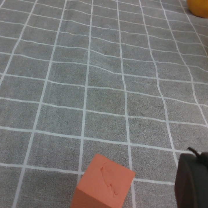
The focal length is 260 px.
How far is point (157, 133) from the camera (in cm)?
28.2
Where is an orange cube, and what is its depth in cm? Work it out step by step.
Position in the image: (102, 184)
Edges: (80, 179), (125, 197)
Apparent size = √((125 - 80)² + (197 - 179)²) = 48 px
Physical size ≈ 3.4 cm
Depth = focal length · physical size / apparent size = 260 · 3.4 / 48 = 18.4 cm
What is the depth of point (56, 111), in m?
0.27
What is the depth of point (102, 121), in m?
0.28
